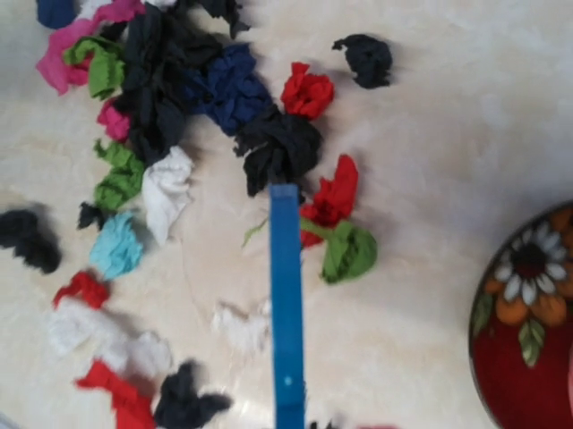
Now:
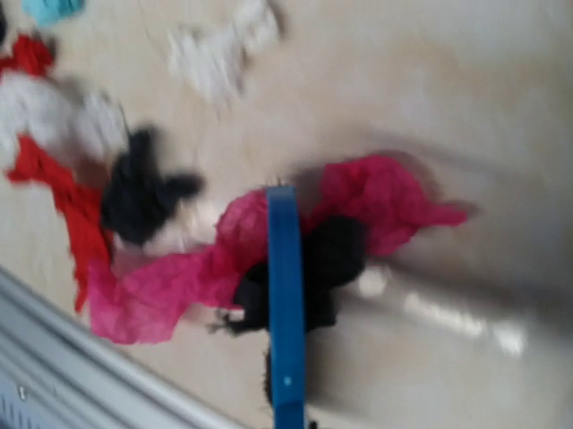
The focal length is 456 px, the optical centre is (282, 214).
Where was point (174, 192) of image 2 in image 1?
[212, 407]
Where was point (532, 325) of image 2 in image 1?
out of view
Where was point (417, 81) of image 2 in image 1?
[371, 354]
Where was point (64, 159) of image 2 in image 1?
[125, 376]
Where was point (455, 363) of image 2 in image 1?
out of view
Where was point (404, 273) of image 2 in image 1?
out of view
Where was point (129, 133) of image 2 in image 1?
[175, 363]
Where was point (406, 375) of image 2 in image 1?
out of view
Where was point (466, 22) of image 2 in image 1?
[400, 322]
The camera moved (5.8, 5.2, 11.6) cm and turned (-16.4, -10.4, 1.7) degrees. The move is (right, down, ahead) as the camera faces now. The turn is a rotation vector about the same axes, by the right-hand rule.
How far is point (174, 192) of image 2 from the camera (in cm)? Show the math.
Match in image 1: (212, 407)
Lens distortion: too large to triangulate
Depth by eye ≈ 19.4 cm
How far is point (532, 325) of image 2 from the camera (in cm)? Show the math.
Match in image 1: out of view, so can't triangulate
Depth by eye ≈ 14.6 cm
